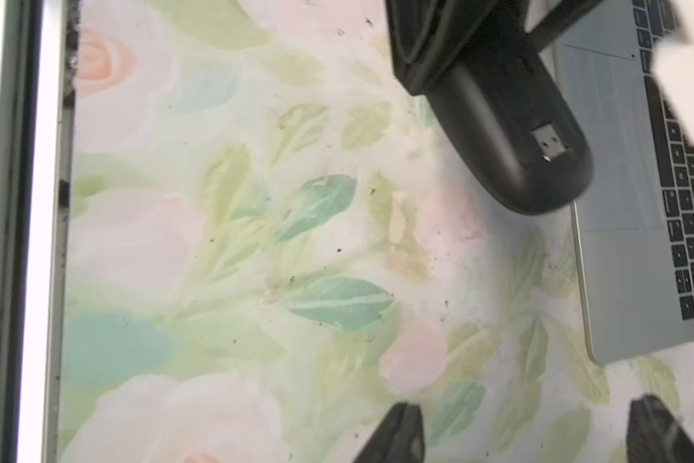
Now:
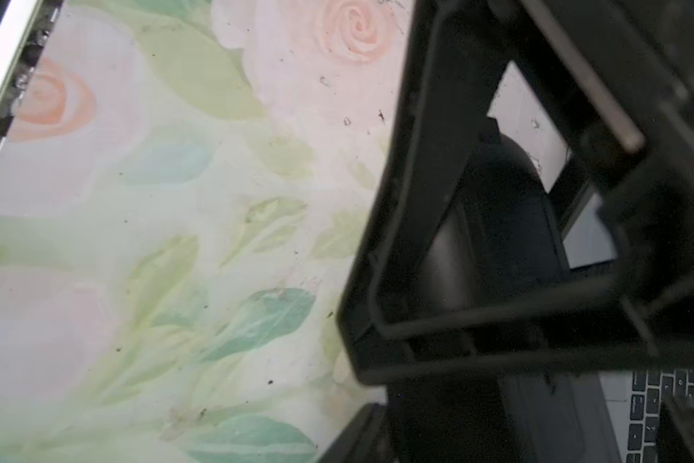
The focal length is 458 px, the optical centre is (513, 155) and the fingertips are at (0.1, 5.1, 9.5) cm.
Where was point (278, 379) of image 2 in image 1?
[345, 247]
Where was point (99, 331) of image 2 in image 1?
[193, 228]
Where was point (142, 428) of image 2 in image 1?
[249, 296]
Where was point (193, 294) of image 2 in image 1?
[256, 190]
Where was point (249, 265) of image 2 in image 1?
[293, 162]
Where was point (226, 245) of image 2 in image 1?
[270, 149]
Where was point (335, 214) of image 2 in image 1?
[352, 110]
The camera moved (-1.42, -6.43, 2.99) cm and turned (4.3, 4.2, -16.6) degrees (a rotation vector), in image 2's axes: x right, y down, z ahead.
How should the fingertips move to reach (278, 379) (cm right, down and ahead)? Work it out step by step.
Match in image 1: (345, 247)
Lens distortion: small
Without the rotation = (345, 247) rotated by (-4.3, -4.2, 16.6) degrees = (278, 227)
Shift in y = 227 − 379 = -152 px
Pixels from centre = 227 − 155 = 72 px
Depth = (focal length × move down − pixels from centre × move ahead) / shift = (458 × (-6.43) − 72 × 2.99) / (-152) = (-2944.94 − 215.28) / (-152) = -3160.22 / (-152) = 20.8 cm
Right of the camera ≈ -10.7 cm
Down from the camera ≈ 9.5 cm
Offset = (right, down, depth) − fingertips = (-10.7, 9.5, 20.8) − (0.1, 5.1, 9.5) = (-10.8, 4.4, 11.3) cm
Between the fingers? no
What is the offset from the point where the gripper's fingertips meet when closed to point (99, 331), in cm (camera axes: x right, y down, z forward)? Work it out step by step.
Match in image 1: (193, 228)
Lens distortion: small
Without the rotation = (193, 228) rotated by (-4.3, -4.2, 16.6) degrees = (125, 162)
Shift in y = 162 − 331 = -169 px
Pixels from centre = 162 − 155 = 7 px
Depth = (focal length × move down − pixels from centre × move ahead) / shift = (458 × (-6.43) − 7 × 2.99) / (-169) = (-2944.94 − 20.93) / (-169) = -2965.87 / (-169) = 17.5 cm
Right of the camera ≈ -15.9 cm
Down from the camera ≈ 6.3 cm
Offset = (right, down, depth) − fingertips = (-15.9, 6.3, 17.5) − (0.1, 5.1, 9.5) = (-16.0, 1.2, 8.0) cm
Between the fingers? no
